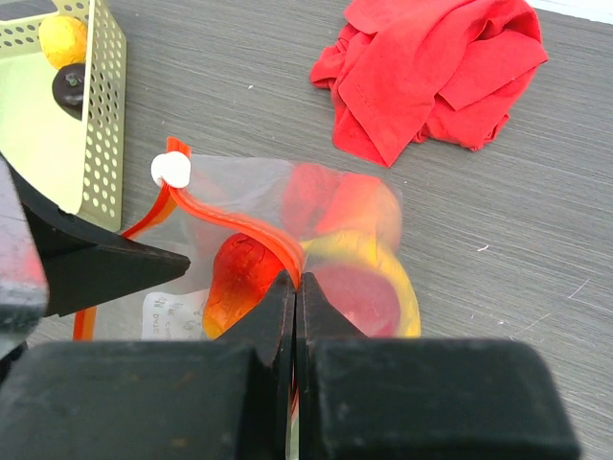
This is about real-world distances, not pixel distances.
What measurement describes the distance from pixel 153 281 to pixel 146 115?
1.033 feet

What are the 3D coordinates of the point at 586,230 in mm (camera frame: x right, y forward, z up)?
(281, 367, 4)

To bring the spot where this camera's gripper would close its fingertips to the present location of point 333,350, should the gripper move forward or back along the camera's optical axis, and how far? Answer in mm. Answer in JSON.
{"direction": "back", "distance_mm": 115}

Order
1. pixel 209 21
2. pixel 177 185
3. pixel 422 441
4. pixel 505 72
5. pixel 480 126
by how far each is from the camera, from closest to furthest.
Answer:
1. pixel 422 441
2. pixel 177 185
3. pixel 505 72
4. pixel 480 126
5. pixel 209 21

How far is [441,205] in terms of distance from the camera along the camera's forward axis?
387 mm

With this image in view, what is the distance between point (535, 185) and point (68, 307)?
1.370ft

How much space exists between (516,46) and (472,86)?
47 mm

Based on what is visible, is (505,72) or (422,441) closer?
(422,441)

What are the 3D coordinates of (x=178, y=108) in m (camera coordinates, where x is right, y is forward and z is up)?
(-0.148, 0.450, 0.151)

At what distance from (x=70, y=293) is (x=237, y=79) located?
353 millimetres

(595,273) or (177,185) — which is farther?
(595,273)

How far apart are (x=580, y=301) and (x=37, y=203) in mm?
424

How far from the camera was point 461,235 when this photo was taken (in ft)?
1.237

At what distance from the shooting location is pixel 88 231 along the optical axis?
0.534 ft

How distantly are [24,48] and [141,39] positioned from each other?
0.150 metres

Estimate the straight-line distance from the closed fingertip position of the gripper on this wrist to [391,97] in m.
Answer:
0.272

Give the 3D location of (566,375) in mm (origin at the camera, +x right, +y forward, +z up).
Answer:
(238, 334, -126)

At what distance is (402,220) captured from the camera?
1.269ft

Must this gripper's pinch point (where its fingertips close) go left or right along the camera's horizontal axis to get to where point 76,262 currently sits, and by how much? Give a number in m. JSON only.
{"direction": "left", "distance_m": 0.095}

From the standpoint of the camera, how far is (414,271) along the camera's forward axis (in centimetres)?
37.1

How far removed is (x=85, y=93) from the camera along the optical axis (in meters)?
0.364

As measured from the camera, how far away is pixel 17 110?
46.7 centimetres

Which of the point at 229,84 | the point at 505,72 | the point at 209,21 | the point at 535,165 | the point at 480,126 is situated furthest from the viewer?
the point at 209,21

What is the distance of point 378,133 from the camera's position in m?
0.386

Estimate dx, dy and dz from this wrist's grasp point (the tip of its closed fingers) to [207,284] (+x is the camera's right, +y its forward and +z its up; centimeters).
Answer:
(-6.1, 10.2, -1.5)

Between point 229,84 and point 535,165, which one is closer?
point 535,165

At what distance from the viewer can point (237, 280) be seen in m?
0.239
